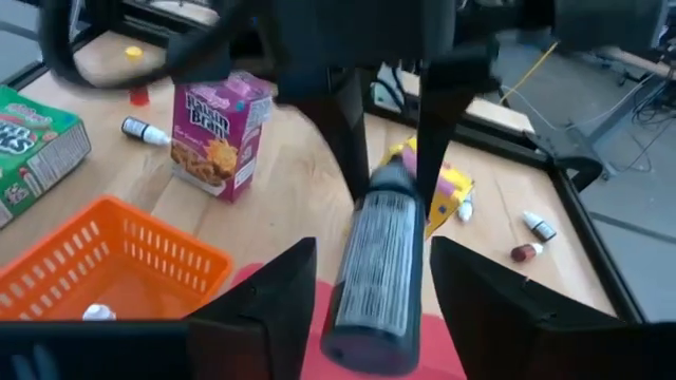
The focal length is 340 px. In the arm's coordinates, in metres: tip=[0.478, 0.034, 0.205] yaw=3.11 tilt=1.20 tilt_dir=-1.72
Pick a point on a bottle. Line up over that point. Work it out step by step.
Bottle: pixel (372, 327)
Going straight down, the gripper lands at: (354, 281)
Error right in the image ≈ 0.005 m
Error up in the image ≈ -0.017 m
Image right, in the arm's axes = (cos(yaw), sin(yaw)) = (cos(3.11), sin(3.11)) = (-1.000, 0.032)
Image up, in the arm's axes = (-sin(yaw), cos(yaw)) = (-0.032, -1.000)
Move = error right × image right + error up × image up = 0.005 × (-1.000, 0.032) + (-0.017) × (-0.032, -1.000) = (-0.004, 0.017) m
Target = tip + move = (0.478, 0.034) + (-0.004, 0.017) = (0.474, 0.051) m
Length of the move = √((-0.004)² + 0.017²) = 0.017 m
Lined up to begin with (within 0.02 m)? 0.017 < 0.02, so yes
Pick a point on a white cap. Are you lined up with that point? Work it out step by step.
White cap: pixel (101, 310)
Going straight down, the gripper lands at: (354, 281)
Error right in the image ≈ -0.122 m
Error up in the image ≈ 0.036 m, ignoring height (the point only appears below the landing spot because of the viewpoint)
Image right, in the arm's axes = (cos(yaw), sin(yaw)) = (cos(3.11), sin(3.11)) = (-1.000, 0.032)
Image up, in the arm's axes = (-sin(yaw), cos(yaw)) = (-0.032, -1.000)
Move = error right × image right + error up × image up = -0.122 × (-1.000, 0.032) + 0.036 × (-0.032, -1.000) = (0.121, -0.040) m
Target = tip + move = (0.478, 0.034) + (0.121, -0.040) = (0.599, -0.006) m
Length of the move = √(0.121² + (-0.040)²) = 0.127 m
Lined up (within 0.02 m)? 0.127 ≥ 0.02, so no
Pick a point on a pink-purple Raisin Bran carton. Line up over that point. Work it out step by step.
Pink-purple Raisin Bran carton: pixel (222, 109)
Going straight down, the gripper lands at: (354, 281)
Error right in the image ≈ -0.086 m
Error up in the image ≈ 0.172 m
Image right, in the arm's axes = (cos(yaw), sin(yaw)) = (cos(3.11), sin(3.11)) = (-1.000, 0.032)
Image up, in the arm's axes = (-sin(yaw), cos(yaw)) = (-0.032, -1.000)
Move = error right × image right + error up × image up = -0.086 × (-1.000, 0.032) + 0.172 × (-0.032, -1.000) = (0.080, -0.175) m
Target = tip + move = (0.478, 0.034) + (0.080, -0.175) = (0.558, -0.141) m
Length of the move = √(0.080² + (-0.175)²) = 0.192 m
Lined up to begin with (within 0.02 m)? 0.192 ≥ 0.02, so no
